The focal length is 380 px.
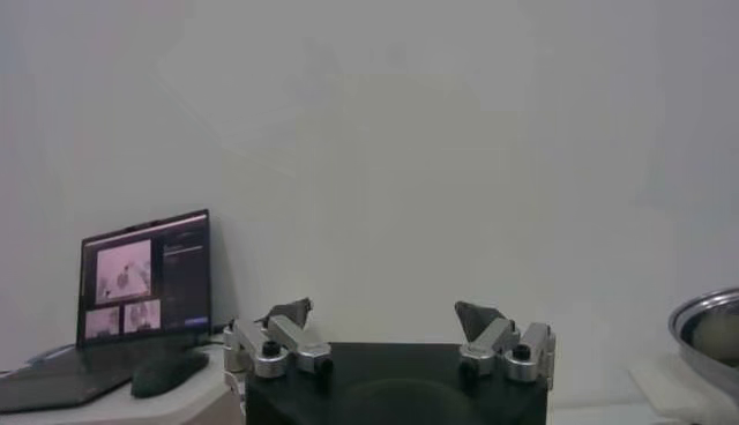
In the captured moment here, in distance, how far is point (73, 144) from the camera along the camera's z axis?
90.5 cm

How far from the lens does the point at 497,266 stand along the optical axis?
0.643 metres

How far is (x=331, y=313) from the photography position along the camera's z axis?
28.44 inches

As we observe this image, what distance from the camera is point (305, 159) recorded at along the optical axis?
736 millimetres

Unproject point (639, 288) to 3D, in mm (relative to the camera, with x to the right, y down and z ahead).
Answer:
(418, 116, 587)

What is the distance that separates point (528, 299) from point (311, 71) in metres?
0.574

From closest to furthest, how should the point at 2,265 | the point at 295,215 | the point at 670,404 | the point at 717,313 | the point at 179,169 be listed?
the point at 670,404
the point at 717,313
the point at 295,215
the point at 179,169
the point at 2,265

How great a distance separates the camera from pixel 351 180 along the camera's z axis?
0.710 m

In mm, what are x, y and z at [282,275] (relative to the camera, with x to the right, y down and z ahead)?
(-176, 121, 750)

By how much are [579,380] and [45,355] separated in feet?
3.676

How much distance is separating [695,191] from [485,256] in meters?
0.322

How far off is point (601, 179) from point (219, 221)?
2.326 ft

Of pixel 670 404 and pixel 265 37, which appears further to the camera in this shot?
pixel 265 37

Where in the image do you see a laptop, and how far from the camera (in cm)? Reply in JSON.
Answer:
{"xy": [144, 277], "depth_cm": 79.4}

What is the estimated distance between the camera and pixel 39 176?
0.937 meters

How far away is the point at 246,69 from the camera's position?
0.773m

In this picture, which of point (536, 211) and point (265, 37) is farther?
point (265, 37)

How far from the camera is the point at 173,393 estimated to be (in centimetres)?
47.1
